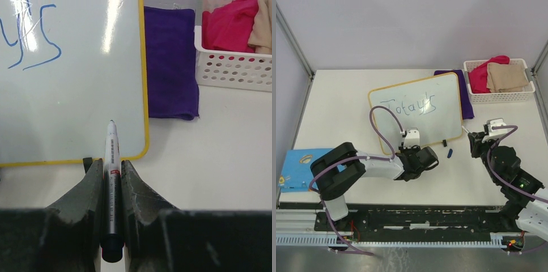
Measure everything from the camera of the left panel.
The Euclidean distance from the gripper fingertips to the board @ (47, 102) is 0.19 m.
